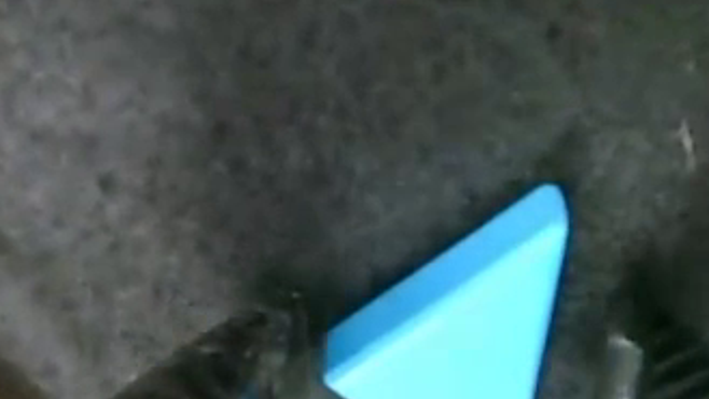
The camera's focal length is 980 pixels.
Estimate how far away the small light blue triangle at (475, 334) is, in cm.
11.3
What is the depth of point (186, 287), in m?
0.11
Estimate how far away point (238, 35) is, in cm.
9.4
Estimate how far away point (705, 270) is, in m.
0.12
